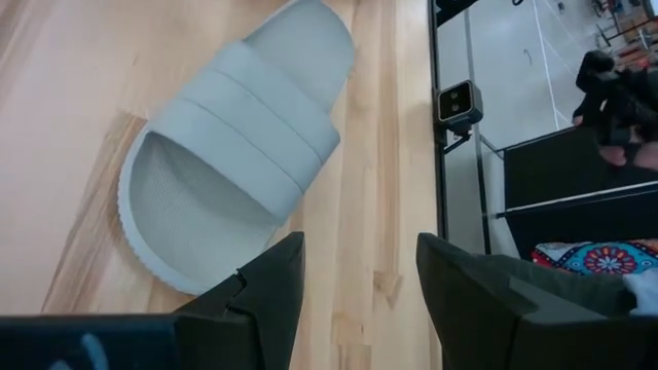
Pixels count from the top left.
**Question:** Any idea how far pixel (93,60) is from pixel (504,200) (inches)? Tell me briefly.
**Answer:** Looks like 101.6 in.

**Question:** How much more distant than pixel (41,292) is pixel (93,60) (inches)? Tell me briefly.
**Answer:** Roughly 1.4 in.

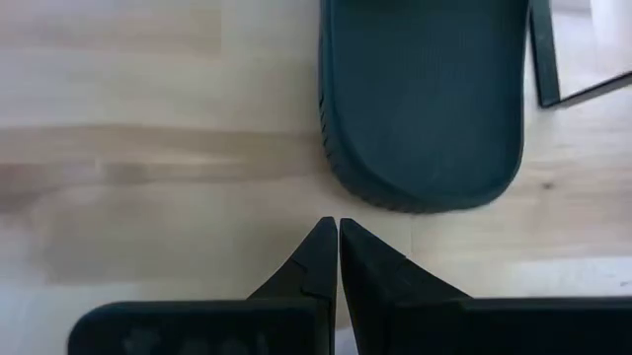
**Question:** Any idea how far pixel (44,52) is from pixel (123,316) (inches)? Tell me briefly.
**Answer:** Looks like 5.4 in.

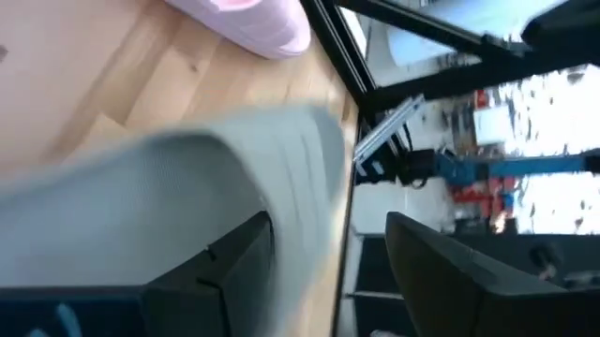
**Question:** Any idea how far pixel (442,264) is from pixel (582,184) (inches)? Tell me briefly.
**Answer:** Looks like 214.8 in.

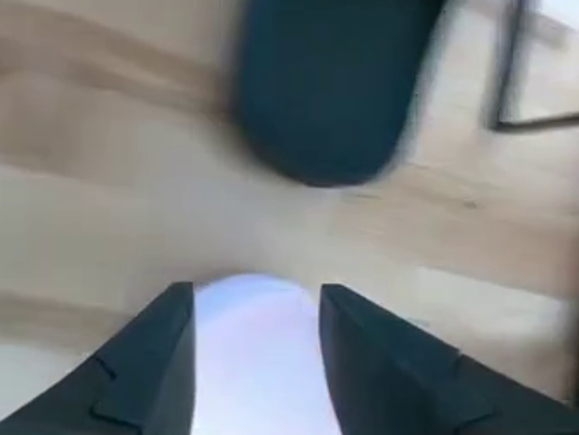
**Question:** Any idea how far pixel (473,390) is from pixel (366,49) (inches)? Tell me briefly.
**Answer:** Looks like 6.7 in.

